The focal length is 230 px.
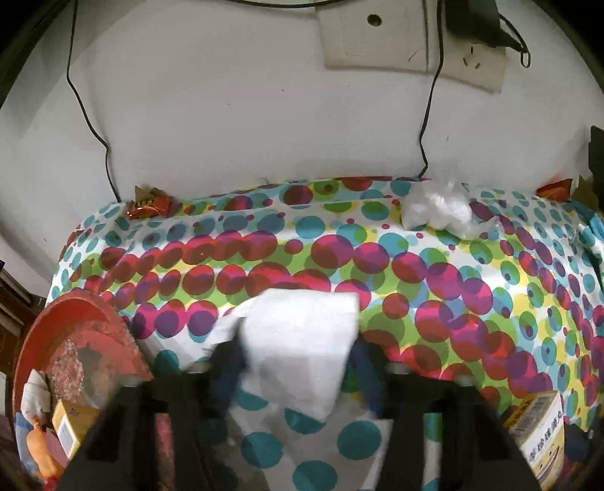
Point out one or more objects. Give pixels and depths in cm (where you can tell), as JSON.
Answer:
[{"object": "red plate", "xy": [76, 340]}, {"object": "dotted tablecloth", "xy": [434, 283], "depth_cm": 14.5}, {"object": "small yellow box", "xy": [70, 427]}, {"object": "orange candy wrapper", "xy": [149, 206], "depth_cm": 23.4}, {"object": "crumpled clear plastic bag", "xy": [438, 212]}, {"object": "white cloth-like packet", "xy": [302, 340], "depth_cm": 10.4}]

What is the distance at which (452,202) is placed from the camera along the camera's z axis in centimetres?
14.6

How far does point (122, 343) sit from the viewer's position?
0.11 m

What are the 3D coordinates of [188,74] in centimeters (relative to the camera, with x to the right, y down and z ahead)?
(-9.5, -16.1, 13.6)

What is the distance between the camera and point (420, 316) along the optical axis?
0.438ft

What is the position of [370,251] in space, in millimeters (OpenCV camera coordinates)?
(54, -7, 169)

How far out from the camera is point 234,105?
6.52 inches

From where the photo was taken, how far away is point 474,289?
0.14 meters

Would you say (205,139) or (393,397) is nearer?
(393,397)

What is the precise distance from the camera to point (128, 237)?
0.744ft

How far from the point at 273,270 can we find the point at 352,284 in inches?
2.30

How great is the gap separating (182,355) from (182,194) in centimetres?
19.3

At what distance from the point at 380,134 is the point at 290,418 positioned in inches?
9.10

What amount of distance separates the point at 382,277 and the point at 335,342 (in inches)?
2.87

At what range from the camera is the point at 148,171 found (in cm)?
21.9

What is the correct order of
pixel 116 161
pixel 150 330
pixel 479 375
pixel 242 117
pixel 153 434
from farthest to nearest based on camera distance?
pixel 116 161
pixel 242 117
pixel 150 330
pixel 479 375
pixel 153 434

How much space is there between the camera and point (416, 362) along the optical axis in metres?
0.12

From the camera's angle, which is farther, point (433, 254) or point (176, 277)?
point (176, 277)
